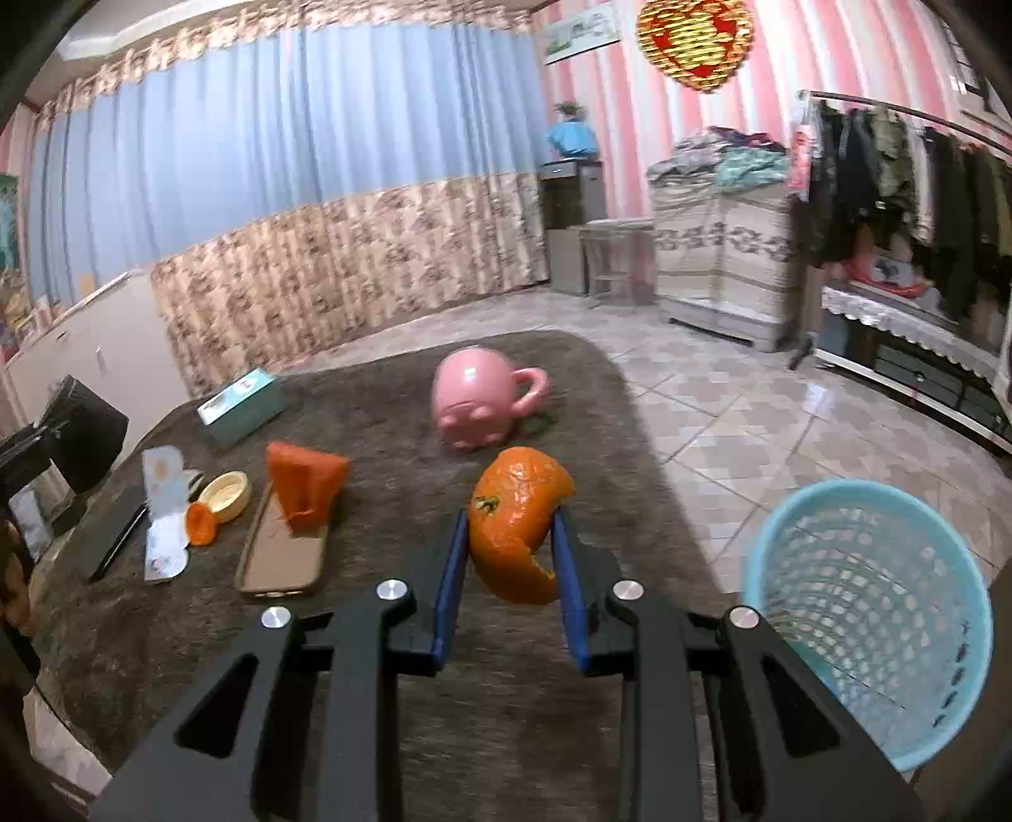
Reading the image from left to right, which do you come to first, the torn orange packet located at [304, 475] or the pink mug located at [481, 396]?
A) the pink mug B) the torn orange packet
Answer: B) the torn orange packet
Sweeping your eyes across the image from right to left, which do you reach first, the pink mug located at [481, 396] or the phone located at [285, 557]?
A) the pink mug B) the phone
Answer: A) the pink mug
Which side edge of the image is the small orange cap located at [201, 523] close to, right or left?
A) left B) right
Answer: A) left
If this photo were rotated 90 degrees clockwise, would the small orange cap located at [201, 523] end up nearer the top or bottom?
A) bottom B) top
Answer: B) top
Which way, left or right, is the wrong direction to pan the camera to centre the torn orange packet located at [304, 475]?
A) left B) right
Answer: B) right
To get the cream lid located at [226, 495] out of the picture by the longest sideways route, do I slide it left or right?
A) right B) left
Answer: A) right
